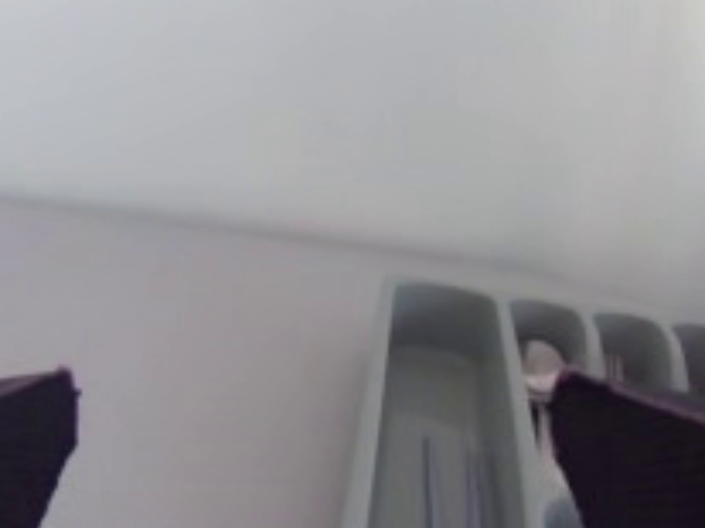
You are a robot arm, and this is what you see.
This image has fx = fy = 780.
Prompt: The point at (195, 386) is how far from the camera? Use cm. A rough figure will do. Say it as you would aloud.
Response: fifty centimetres

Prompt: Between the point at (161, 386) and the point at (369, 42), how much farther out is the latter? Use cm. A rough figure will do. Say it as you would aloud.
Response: twenty-seven centimetres

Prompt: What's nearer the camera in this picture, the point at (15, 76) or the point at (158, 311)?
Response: the point at (158, 311)

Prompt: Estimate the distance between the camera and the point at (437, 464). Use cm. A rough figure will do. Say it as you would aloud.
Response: forty-five centimetres

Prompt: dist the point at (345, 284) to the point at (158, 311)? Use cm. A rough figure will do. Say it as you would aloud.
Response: nineteen centimetres

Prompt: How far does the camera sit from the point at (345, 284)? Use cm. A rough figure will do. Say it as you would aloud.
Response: seventy-one centimetres

